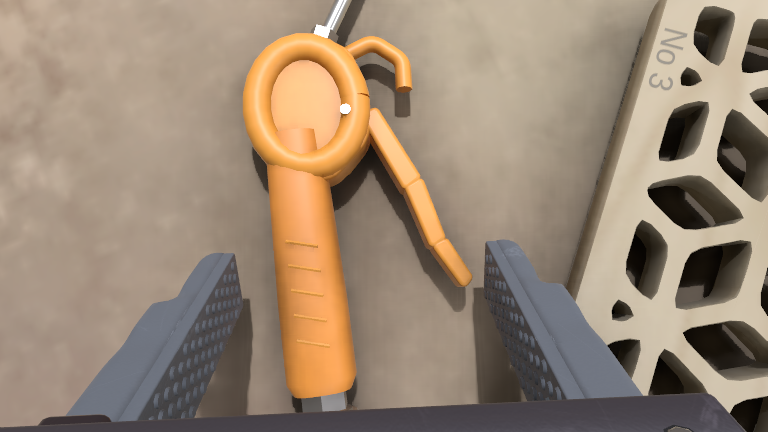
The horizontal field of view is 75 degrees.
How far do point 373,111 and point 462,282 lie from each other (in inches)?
2.61

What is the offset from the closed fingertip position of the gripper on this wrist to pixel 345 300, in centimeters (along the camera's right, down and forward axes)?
(-0.6, 0.9, 0.4)

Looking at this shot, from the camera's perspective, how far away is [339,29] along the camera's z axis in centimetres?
19.8

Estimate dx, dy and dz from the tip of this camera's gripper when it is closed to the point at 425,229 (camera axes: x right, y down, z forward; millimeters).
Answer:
(21, -14, 6)

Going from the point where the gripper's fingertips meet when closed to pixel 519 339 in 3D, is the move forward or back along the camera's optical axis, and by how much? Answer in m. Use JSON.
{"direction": "back", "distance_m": 0.042}

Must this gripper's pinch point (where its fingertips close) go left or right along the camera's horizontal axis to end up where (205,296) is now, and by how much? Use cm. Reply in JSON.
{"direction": "left", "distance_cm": 4.1}

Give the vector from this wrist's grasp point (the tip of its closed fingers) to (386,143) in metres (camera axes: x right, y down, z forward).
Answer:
(0.008, -0.044, 0.010)

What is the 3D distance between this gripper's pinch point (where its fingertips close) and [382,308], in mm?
25

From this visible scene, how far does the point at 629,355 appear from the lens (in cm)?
16.4

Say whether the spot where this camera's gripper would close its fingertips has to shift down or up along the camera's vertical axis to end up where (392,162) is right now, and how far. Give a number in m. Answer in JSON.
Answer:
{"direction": "up", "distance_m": 0.037}

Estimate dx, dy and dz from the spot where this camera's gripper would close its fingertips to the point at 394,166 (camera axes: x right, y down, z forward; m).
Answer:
(0.011, -0.036, 0.009)

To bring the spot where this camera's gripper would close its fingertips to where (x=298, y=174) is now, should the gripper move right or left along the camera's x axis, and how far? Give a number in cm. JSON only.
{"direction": "left", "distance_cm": 2.1}

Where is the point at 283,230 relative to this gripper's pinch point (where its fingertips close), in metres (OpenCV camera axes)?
(-0.026, -0.014, 0.002)

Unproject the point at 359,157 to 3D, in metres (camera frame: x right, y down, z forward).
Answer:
(-0.009, -0.021, 0.179)

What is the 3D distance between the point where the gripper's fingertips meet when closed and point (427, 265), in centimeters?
3.2

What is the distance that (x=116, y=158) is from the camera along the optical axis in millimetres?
191

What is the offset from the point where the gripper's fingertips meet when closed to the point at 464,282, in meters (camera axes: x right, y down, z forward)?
(0.034, 0.003, 0.003)

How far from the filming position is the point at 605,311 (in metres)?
0.160
